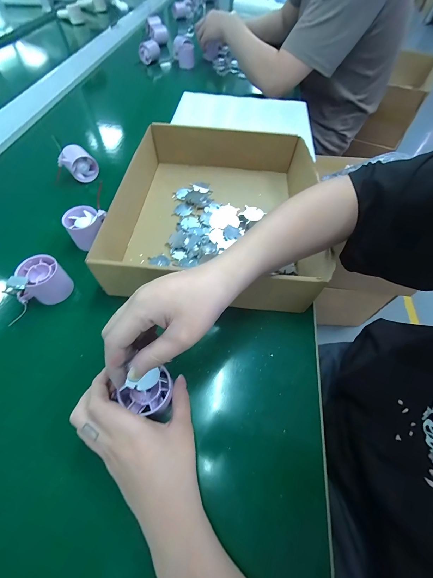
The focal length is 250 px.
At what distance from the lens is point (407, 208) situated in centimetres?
23.6

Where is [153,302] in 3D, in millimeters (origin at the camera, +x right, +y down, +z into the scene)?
(-49, 10, 194)

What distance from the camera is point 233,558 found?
8.19 inches

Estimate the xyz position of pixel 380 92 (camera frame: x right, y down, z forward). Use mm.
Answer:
(538, -646, 810)

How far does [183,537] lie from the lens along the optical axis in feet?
0.628

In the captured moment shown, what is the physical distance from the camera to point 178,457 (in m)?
0.226

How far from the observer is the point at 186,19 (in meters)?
1.261

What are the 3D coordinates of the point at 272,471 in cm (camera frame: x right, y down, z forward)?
(5.9, 19.1, 25.9)

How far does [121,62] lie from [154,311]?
199.0 centimetres

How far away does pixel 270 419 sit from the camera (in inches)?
11.22

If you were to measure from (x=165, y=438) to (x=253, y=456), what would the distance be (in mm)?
101

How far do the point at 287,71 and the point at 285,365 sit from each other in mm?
836

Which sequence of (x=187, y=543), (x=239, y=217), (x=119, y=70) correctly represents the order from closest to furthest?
1. (x=187, y=543)
2. (x=239, y=217)
3. (x=119, y=70)

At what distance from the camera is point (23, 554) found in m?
0.397

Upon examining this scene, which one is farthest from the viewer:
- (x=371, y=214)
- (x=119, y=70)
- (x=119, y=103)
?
(x=119, y=103)

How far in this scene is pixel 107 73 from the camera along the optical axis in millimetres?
1590

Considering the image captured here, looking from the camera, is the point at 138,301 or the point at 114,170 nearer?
the point at 138,301

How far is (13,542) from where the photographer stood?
402 millimetres

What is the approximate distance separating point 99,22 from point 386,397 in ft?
6.632

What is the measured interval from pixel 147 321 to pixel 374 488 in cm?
30.2

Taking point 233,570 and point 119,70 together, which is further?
point 119,70

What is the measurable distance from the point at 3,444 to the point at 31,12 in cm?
205.4

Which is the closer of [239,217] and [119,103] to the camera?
[239,217]
